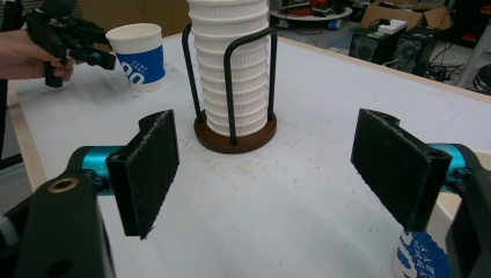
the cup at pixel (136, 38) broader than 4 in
No
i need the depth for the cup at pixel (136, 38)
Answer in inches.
Approximately 14.2 in
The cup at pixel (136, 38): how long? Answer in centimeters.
Approximately 11.1 cm
